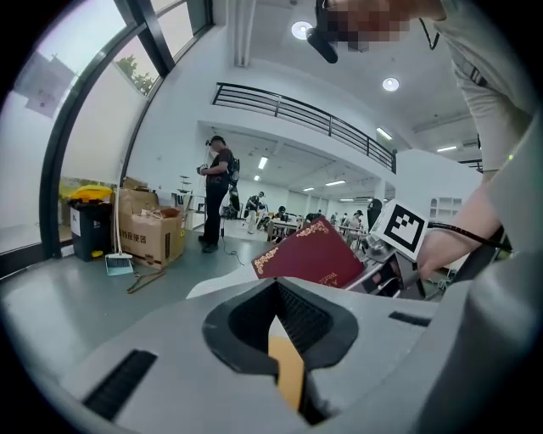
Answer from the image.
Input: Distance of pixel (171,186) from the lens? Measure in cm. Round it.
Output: 191 cm or so.
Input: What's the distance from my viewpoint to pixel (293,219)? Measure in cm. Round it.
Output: That's 637 cm.
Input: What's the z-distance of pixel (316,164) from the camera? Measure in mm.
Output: Roughly 4126 mm.
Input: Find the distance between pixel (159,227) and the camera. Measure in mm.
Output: It's roughly 923 mm from the lens.
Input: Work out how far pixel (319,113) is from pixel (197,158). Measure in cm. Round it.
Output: About 352 cm.
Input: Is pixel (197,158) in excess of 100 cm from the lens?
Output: Yes.
